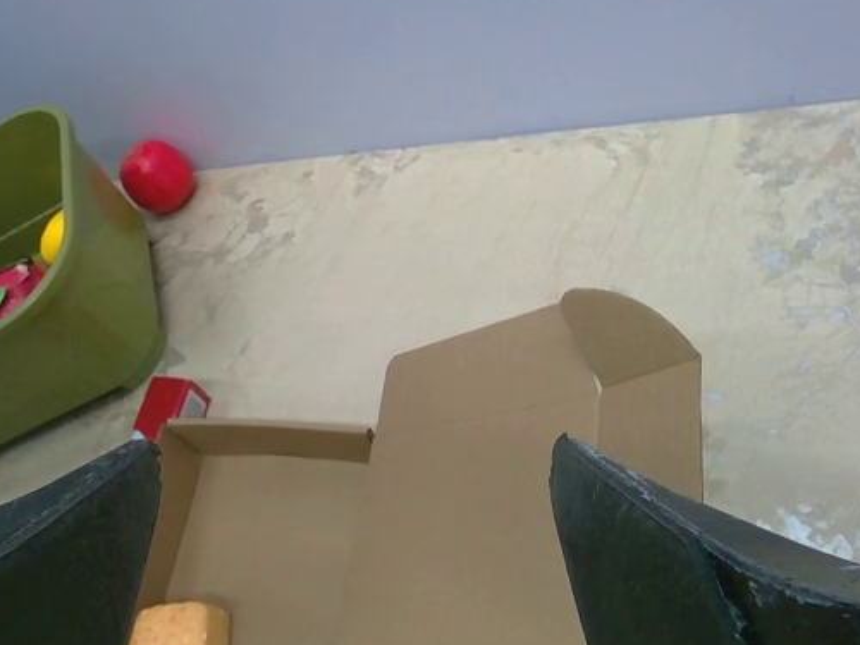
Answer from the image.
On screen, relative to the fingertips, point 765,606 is lower.
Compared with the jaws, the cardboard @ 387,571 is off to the right.
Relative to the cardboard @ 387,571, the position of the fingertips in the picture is higher.
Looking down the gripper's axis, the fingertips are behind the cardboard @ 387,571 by 9 cm.
